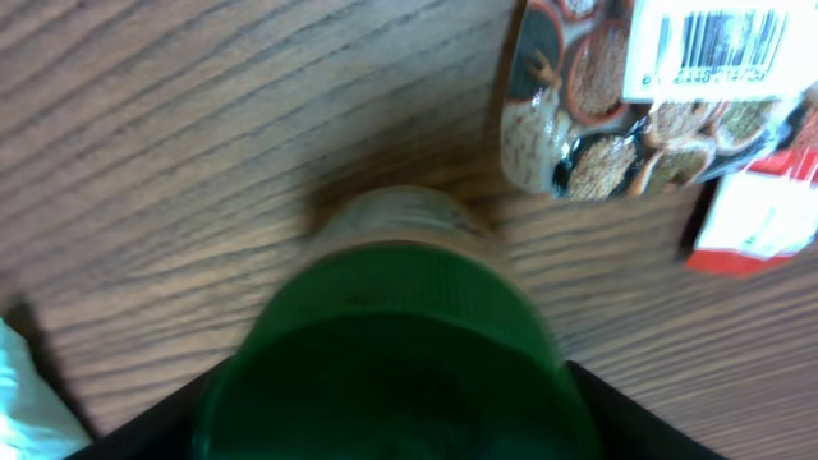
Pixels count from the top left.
Query: Which horizontal and vertical shift centers the end effector on the printed label located at (717, 50)? Answer in centimetres. Roughly is fine.
Result: right by 7 and up by 7
